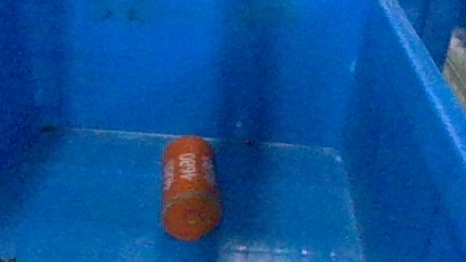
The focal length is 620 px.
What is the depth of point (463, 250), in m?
0.254
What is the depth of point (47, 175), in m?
0.525
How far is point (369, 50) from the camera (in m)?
0.491
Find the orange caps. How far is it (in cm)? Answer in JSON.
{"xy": [189, 188], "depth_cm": 45.7}
